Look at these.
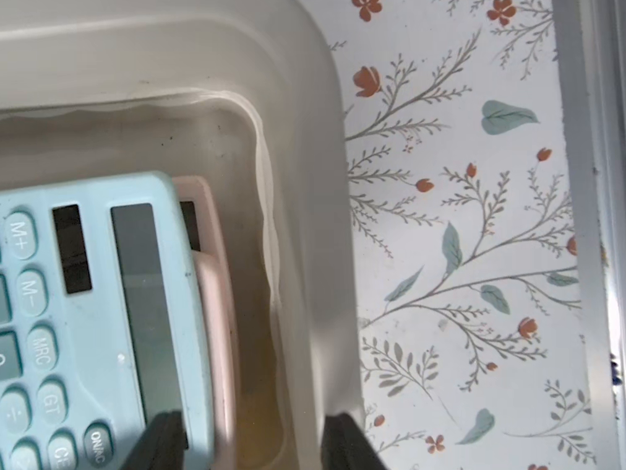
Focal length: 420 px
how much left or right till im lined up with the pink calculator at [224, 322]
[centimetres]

Left: 1.4 cm

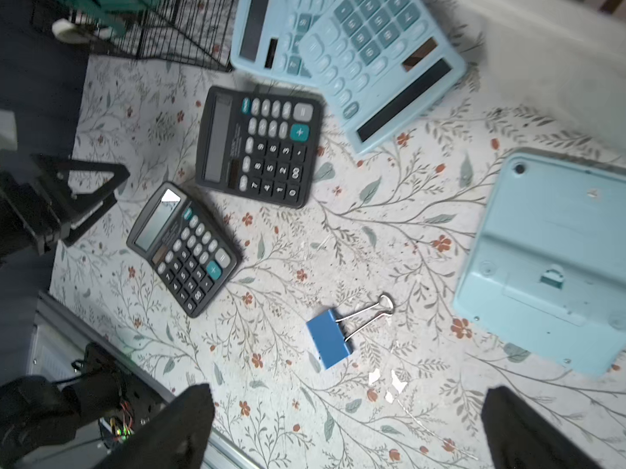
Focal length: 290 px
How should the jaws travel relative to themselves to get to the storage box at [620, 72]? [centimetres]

Right: 11.4 cm, up: 9.1 cm, forward: 7.7 cm

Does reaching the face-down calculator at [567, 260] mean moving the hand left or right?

Right

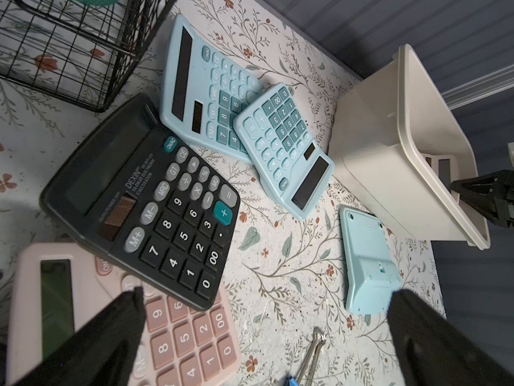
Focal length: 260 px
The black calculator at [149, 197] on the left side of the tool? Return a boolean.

True

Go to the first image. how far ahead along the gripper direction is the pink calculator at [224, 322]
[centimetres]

7.0 cm

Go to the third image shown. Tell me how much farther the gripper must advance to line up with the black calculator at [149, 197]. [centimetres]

10.8 cm

